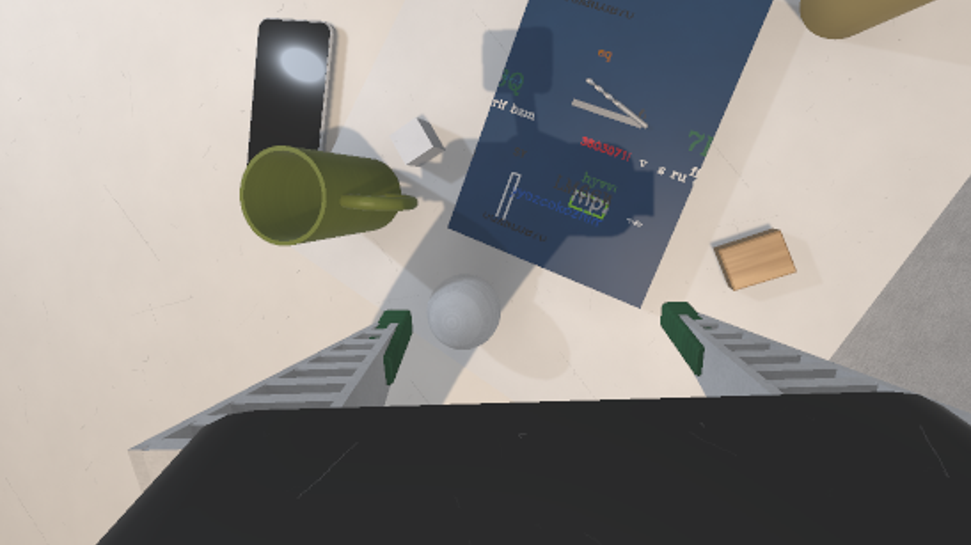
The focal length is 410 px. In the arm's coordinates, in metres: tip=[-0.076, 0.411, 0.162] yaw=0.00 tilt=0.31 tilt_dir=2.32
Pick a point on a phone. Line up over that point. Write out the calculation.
Phone: pixel (292, 84)
Going straight down, the gripper lands at: (568, 249)
Error right in the picture ≈ -0.243 m
Error up in the picture ≈ 0.148 m
Picture right, in the arm's axes = (cos(yaw), sin(yaw)) = (cos(0.00), sin(0.00)) = (1.000, 0.000)
Picture up, in the arm's axes = (-sin(yaw), cos(yaw)) = (0.000, 1.000)
Move = error right × picture right + error up × picture up = -0.243 × (1.000, 0.000) + 0.148 × (0.000, 1.000) = (-0.243, 0.148) m
Goal = tip + move = (-0.076, 0.411) + (-0.243, 0.148) = (-0.319, 0.559) m
Length of the move = √((-0.243)² + 0.148²) = 0.285 m
Lined up to begin with (within 0.02 m)? 0.285 ≥ 0.02, so no
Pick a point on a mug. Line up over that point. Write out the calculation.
Mug: pixel (295, 196)
Going straight down, the gripper lands at: (568, 249)
Error right in the picture ≈ -0.208 m
Error up in the picture ≈ 0.047 m
Picture right, in the arm's axes = (cos(yaw), sin(yaw)) = (cos(0.00), sin(0.00)) = (1.000, 0.000)
Picture up, in the arm's axes = (-sin(yaw), cos(yaw)) = (0.000, 1.000)
Move = error right × picture right + error up × picture up = -0.208 × (1.000, 0.000) + 0.047 × (0.000, 1.000) = (-0.208, 0.047) m
Goal = tip + move = (-0.076, 0.411) + (-0.208, 0.047) = (-0.284, 0.458) m
Length of the move = √((-0.208)² + 0.047²) = 0.213 m
Lined up to begin with (within 0.02 m)? 0.213 ≥ 0.02, so no
